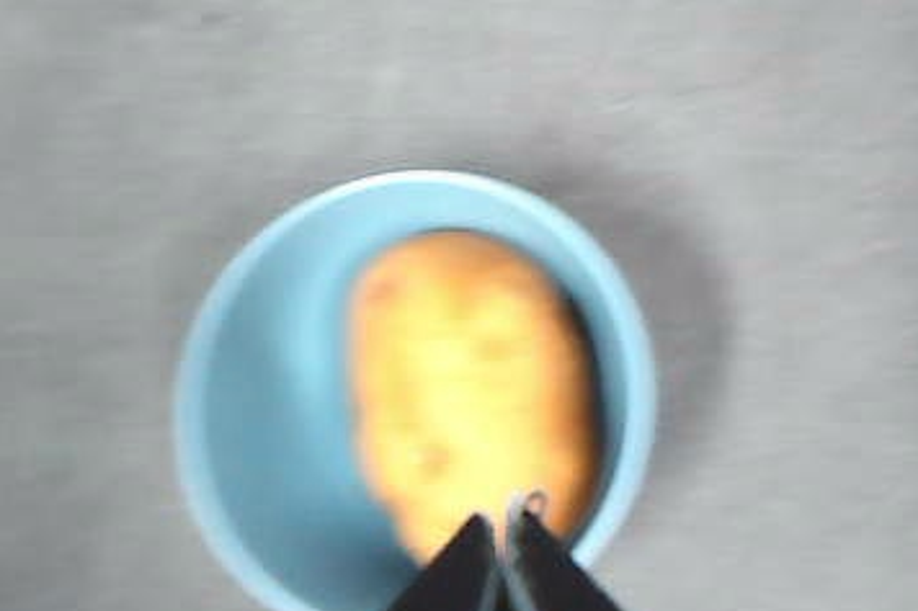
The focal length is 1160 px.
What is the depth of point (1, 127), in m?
0.392
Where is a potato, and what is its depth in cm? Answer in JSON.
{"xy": [470, 382], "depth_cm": 28.7}
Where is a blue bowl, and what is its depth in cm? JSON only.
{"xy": [253, 411], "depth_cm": 32.3}
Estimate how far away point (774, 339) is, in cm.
33.6
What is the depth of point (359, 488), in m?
0.342
